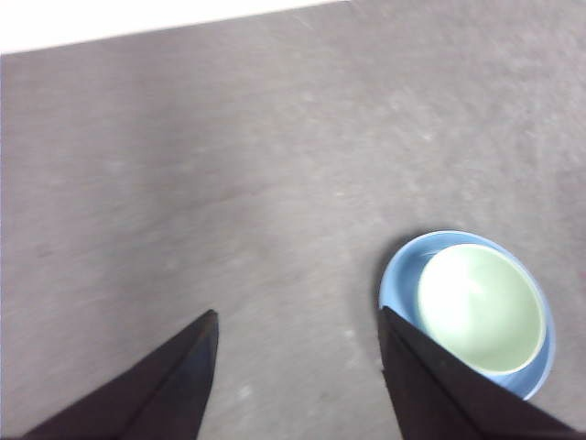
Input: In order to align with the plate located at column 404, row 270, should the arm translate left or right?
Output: Right.
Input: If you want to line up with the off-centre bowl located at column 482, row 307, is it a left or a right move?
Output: Right.
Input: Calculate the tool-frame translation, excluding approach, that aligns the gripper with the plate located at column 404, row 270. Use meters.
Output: 0.121 m right; 0.154 m down.
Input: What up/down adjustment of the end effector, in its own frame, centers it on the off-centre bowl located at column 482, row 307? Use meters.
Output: 0.197 m down.
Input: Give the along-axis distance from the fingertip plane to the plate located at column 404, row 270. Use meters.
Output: Around 0.330 m.
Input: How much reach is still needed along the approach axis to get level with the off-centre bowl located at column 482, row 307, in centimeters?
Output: Around 32.0 cm.
